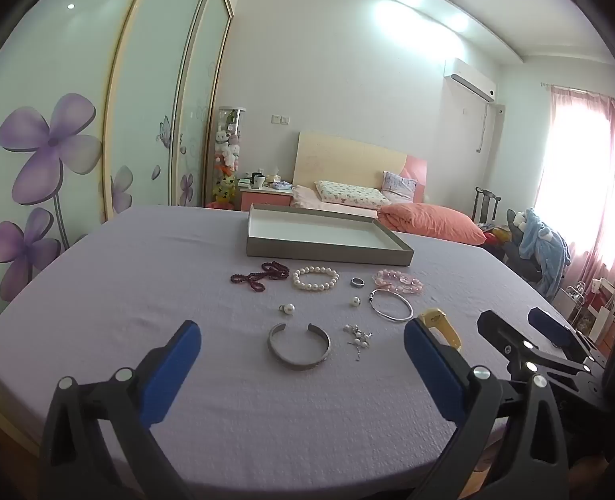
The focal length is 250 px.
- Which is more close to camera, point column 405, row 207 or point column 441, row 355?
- point column 441, row 355
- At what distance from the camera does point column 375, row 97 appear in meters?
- 2.15 m
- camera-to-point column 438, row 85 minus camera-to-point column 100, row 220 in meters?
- 1.47 m
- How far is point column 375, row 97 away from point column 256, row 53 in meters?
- 1.31 m
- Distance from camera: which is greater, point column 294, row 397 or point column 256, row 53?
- point column 256, row 53
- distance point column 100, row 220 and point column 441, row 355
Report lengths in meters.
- 1.01 m
